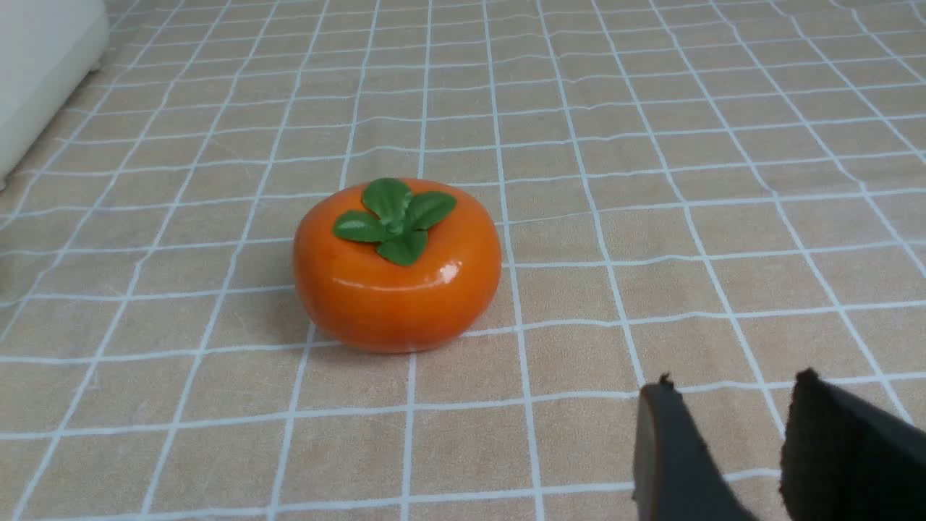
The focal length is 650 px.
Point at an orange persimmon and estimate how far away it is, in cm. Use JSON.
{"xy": [396, 283], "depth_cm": 25.3}
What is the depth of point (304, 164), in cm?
41.5
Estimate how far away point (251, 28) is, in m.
0.586
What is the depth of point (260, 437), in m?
0.265
